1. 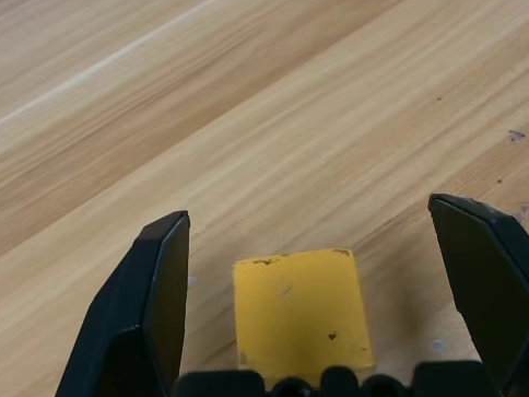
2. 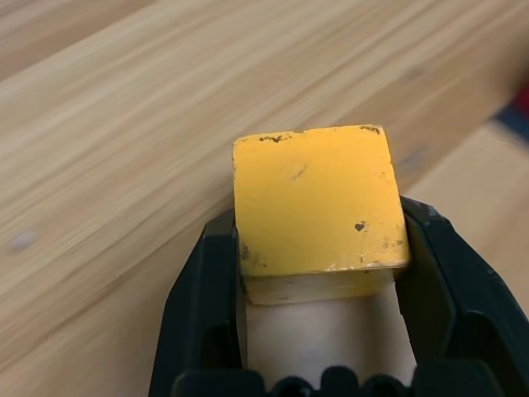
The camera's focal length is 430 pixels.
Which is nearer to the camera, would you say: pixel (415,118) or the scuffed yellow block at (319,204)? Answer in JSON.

{"estimate": "scuffed yellow block at (319,204)"}

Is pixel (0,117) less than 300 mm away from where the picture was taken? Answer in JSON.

{"estimate": true}

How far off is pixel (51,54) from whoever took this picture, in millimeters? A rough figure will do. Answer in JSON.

{"estimate_mm": 191}

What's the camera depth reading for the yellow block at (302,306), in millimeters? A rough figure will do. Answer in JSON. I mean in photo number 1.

{"estimate_mm": 132}

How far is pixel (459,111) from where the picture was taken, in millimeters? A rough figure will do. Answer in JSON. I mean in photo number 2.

{"estimate_mm": 193}

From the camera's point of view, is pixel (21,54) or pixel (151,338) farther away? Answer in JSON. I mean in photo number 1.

{"estimate": "pixel (21,54)"}

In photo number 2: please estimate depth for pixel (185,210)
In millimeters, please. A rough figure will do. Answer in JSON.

{"estimate_mm": 161}

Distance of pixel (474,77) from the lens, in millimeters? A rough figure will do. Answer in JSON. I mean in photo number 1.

{"estimate_mm": 216}

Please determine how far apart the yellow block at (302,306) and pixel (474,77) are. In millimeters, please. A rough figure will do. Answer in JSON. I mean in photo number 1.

{"estimate_mm": 156}

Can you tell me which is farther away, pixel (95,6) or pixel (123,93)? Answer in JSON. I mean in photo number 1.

{"estimate": "pixel (95,6)"}

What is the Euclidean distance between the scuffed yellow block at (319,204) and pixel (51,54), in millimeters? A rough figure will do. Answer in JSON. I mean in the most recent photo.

{"estimate_mm": 152}

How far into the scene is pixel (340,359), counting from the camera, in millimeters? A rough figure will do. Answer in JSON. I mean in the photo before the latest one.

{"estimate_mm": 124}

